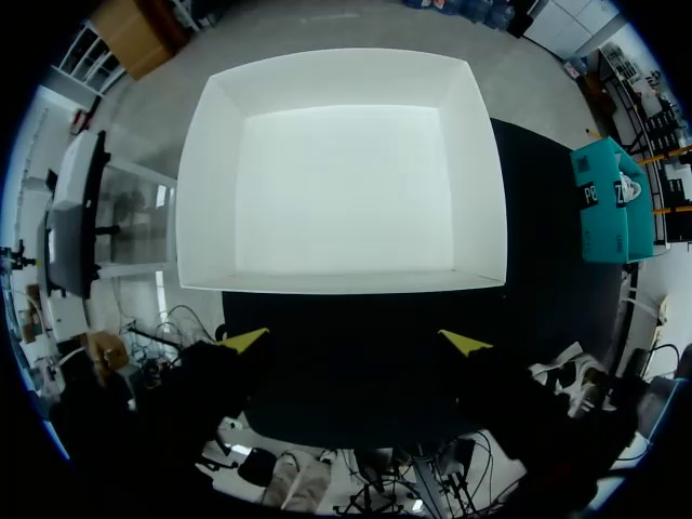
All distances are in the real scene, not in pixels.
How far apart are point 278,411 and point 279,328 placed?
0.20m

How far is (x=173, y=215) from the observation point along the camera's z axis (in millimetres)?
1096

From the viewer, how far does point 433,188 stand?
1.132 feet

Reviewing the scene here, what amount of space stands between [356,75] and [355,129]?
0.10 m

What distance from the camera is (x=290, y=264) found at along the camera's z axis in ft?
1.15

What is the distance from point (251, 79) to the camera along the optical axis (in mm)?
247

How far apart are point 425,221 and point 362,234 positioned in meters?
0.10

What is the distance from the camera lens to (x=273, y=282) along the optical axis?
0.888 ft

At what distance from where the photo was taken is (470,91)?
0.22 m

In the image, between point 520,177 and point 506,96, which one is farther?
point 506,96

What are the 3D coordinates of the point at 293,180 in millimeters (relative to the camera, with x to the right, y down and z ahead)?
(-93, -120, 347)

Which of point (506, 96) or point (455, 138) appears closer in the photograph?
point (455, 138)

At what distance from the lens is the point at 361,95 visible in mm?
319

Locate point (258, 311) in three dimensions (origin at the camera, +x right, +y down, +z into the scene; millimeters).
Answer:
(-156, 98, 356)

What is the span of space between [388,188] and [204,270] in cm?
29.8

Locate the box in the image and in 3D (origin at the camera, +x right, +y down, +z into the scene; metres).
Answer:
[340,172], at (-0.017, -0.130, 0.346)

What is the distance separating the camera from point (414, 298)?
35.2cm

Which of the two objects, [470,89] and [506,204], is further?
[506,204]
